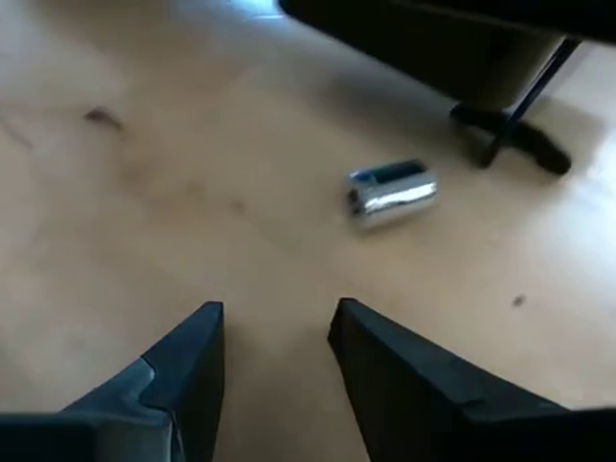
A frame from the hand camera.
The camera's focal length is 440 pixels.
Q1. Let me know the length of the small silver socket. Roughly is fine.
A1. 3 centimetres

Q2. camera to the small silver socket distance pls
Roughly is fine.
A2. 13 centimetres

